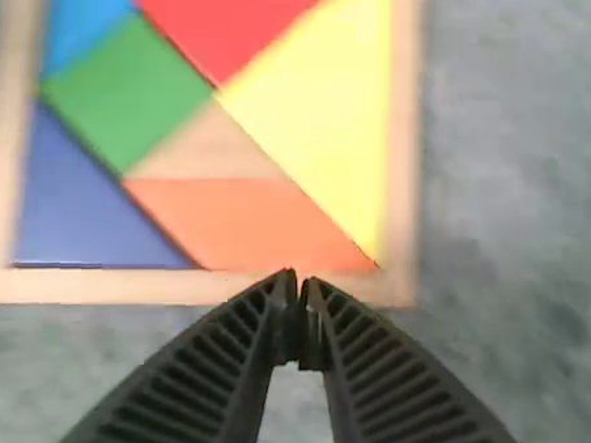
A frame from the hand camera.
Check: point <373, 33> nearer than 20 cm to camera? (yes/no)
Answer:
yes
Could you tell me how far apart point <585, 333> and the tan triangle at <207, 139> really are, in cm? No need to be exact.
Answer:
12 cm
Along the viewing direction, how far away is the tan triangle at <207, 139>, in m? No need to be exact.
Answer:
0.17 m
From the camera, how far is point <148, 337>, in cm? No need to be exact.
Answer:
17 cm
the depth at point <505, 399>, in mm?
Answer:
171 mm
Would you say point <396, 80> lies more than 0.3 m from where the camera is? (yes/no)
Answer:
no
